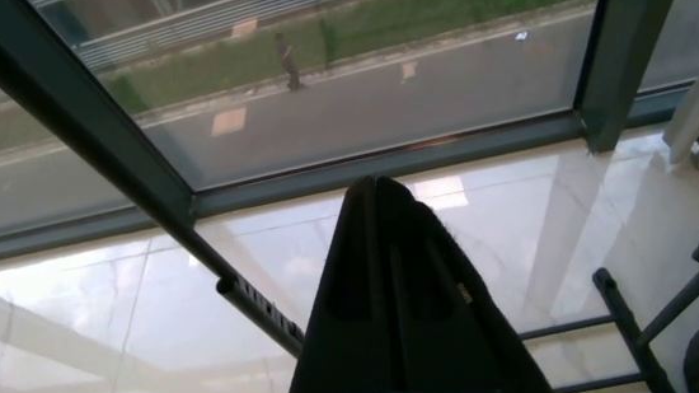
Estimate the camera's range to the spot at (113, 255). approximately 1.52 meters
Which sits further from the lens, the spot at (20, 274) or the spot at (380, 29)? the spot at (20, 274)
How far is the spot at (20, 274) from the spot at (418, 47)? approximately 1.69 meters
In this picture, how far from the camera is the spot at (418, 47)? approximately 1.15 meters
